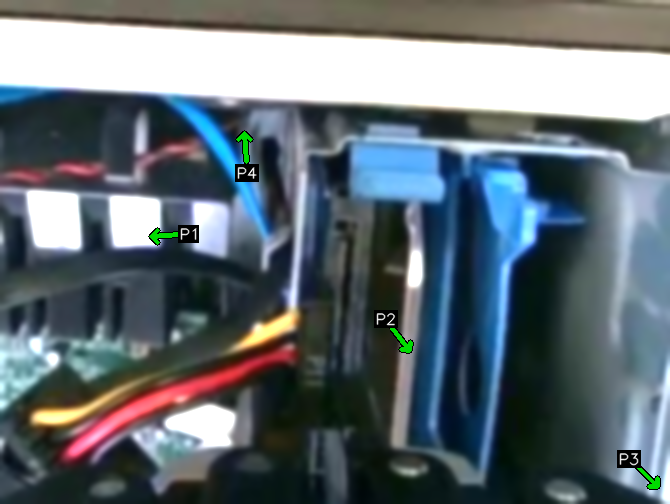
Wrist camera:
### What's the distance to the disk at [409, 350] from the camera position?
Around 183 mm

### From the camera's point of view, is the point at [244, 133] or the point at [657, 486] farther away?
The point at [244, 133]

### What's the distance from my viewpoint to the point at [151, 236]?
Around 224 mm

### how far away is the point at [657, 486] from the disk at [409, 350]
Around 51 mm

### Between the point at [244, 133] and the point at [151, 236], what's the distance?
Around 36 mm

